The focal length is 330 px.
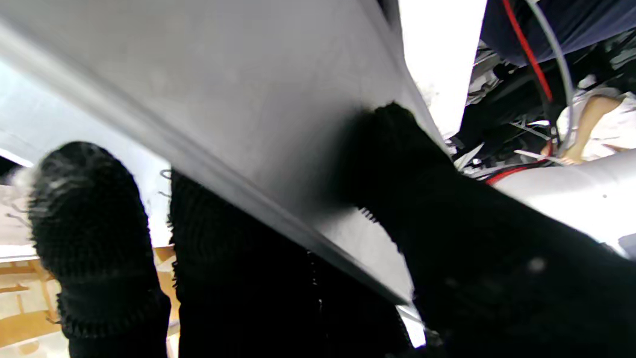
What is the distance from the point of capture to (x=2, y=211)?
32.5 centimetres

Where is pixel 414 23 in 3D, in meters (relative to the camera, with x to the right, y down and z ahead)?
(0.087, -0.141, 0.315)

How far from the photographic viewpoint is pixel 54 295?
2.308ft

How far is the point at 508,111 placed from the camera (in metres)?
1.709

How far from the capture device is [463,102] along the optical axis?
1.988ft

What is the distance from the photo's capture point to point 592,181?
0.346 m

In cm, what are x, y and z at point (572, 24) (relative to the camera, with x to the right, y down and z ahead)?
(64.7, -39.3, 90.5)

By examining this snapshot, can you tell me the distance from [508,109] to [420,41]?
1599mm

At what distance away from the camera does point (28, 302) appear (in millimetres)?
645

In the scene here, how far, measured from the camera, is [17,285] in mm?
646

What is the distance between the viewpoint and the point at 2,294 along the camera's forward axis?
2.002ft

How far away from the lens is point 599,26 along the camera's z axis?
880 millimetres

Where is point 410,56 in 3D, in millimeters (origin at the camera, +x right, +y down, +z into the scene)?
(98, -131, 370)
